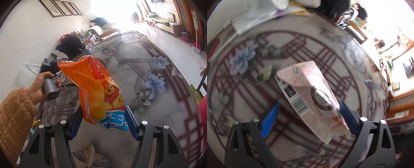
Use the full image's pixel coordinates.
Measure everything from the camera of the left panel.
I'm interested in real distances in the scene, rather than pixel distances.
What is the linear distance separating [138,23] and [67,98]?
4.78 metres

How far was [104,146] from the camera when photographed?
141 millimetres

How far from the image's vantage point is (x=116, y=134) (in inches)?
5.81

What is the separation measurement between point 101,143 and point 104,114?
112 millimetres

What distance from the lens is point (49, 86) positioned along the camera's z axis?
0.18 m

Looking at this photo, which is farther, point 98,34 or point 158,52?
point 98,34

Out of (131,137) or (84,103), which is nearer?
(84,103)

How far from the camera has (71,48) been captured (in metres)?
0.79

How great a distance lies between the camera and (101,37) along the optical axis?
1.66 metres

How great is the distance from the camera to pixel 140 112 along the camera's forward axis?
15.2 centimetres

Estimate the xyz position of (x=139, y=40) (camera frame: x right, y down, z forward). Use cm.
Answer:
(18.5, -23.9, 32.6)

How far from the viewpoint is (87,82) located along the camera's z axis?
8.8 cm

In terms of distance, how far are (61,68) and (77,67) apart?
2.0 centimetres

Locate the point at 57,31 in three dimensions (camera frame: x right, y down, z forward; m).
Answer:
(-0.749, -0.903, 0.877)

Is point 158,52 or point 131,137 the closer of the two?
point 131,137

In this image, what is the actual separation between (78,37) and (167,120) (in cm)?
151.7

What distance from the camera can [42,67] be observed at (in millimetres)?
199
